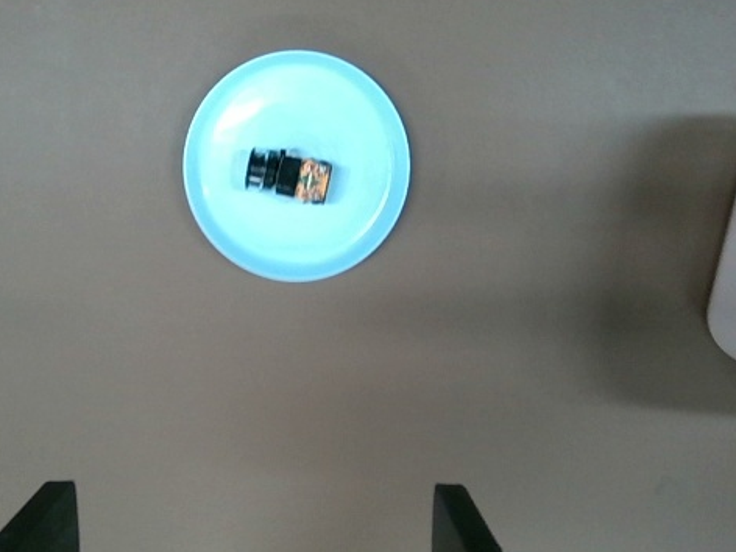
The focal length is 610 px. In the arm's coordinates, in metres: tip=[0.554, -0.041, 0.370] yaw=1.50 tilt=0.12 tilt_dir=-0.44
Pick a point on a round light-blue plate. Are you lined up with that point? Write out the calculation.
Round light-blue plate: at (244, 228)
Where the gripper would land: (299, 276)
Gap right in the image ≈ -0.048 m
Gap up in the image ≈ 0.041 m
Image right, in the arm's axes = (cos(yaw), sin(yaw)) = (cos(1.50), sin(1.50)) = (0.071, 0.997)
Image up, in the arm's axes = (-sin(yaw), cos(yaw)) = (-0.997, 0.071)
Move = gap right × image right + gap up × image up = -0.048 × (0.071, 0.997) + 0.041 × (-0.997, 0.071) = (-0.044, -0.045) m
Goal = tip + move = (0.554, -0.041) + (-0.044, -0.045) = (0.510, -0.086) m
Length of the move = √((-0.044)² + (-0.045)²) = 0.063 m
Lined up (within 0.02 m)? 0.063 ≥ 0.02, so no
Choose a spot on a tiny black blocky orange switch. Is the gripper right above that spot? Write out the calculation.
Tiny black blocky orange switch: at (290, 175)
Where the gripper would land: (299, 276)
Gap right in the image ≈ -0.005 m
Gap up in the image ≈ 0.086 m
Image right, in the arm's axes = (cos(yaw), sin(yaw)) = (cos(1.50), sin(1.50)) = (0.071, 0.997)
Image up, in the arm's axes = (-sin(yaw), cos(yaw)) = (-0.997, 0.071)
Move = gap right × image right + gap up × image up = -0.005 × (0.071, 0.997) + 0.086 × (-0.997, 0.071) = (-0.086, 0.001) m
Goal = tip + move = (0.554, -0.041) + (-0.086, 0.001) = (0.468, -0.040) m
Length of the move = √((-0.086)² + 0.001²) = 0.086 m
Lined up (within 0.02 m)? 0.086 ≥ 0.02, so no
